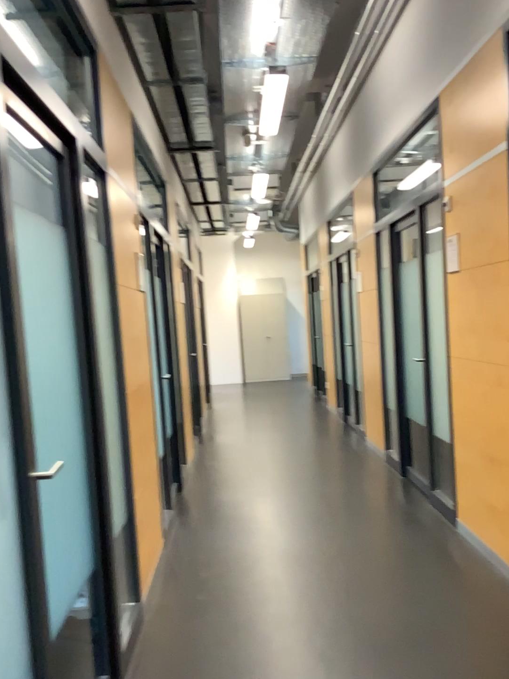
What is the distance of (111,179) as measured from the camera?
354 centimetres

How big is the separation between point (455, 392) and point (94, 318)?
2.13m

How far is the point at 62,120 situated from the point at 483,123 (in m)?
2.01

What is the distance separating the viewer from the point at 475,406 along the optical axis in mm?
3938

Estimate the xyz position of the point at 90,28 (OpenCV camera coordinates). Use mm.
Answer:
(-760, -1444, 3586)

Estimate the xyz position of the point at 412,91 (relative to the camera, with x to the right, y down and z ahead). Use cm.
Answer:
(101, -158, 486)

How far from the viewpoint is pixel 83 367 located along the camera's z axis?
8.73 ft

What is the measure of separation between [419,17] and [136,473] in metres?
3.17

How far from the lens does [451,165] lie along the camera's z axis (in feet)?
13.2

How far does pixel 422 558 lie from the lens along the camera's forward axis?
403 cm

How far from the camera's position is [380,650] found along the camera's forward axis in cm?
295

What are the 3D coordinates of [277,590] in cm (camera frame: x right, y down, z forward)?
(12, 125, 370)

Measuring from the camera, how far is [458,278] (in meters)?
3.95

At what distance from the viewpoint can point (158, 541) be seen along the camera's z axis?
420 centimetres

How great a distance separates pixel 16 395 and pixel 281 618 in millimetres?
1999

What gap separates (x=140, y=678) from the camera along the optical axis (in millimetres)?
2840
